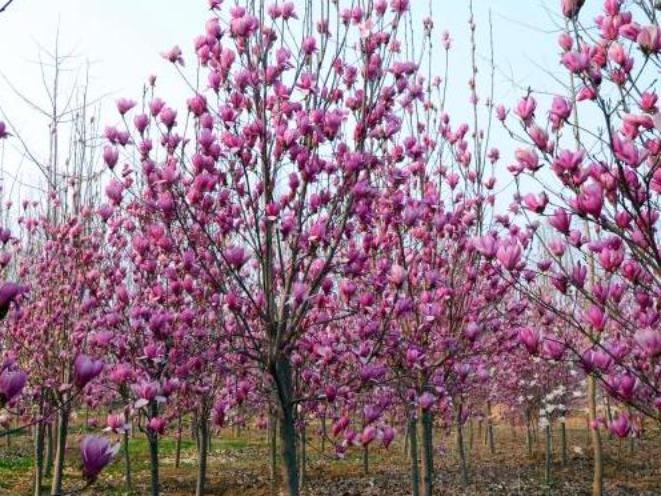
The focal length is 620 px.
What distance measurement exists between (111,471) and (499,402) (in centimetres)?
994

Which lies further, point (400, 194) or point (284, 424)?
point (400, 194)

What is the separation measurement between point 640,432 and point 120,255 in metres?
5.10

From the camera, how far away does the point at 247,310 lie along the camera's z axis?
4.76 meters

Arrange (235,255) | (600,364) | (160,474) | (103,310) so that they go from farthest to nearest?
1. (160,474)
2. (103,310)
3. (235,255)
4. (600,364)

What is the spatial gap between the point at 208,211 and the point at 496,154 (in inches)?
119

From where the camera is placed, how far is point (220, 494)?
372 inches

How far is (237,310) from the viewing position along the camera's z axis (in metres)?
3.57

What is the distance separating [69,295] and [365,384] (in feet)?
14.1

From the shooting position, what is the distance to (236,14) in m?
3.58

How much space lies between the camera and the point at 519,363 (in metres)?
13.6

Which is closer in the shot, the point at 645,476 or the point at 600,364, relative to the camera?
the point at 600,364

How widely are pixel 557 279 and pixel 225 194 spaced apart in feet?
6.43

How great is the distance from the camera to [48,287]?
7437mm

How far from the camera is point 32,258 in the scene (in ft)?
30.3

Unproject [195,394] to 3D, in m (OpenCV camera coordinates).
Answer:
(-1.47, 1.59, 6.85)

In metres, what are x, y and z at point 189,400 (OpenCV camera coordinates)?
(-1.54, 1.67, 6.89)

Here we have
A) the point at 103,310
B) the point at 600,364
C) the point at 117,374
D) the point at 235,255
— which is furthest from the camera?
the point at 103,310

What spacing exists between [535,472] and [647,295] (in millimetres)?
11087

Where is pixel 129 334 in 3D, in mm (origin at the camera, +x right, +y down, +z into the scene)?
(-1694, 726, 5320)

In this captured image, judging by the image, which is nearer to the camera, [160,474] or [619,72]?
[619,72]

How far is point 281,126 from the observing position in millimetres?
3472

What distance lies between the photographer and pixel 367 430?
135 inches
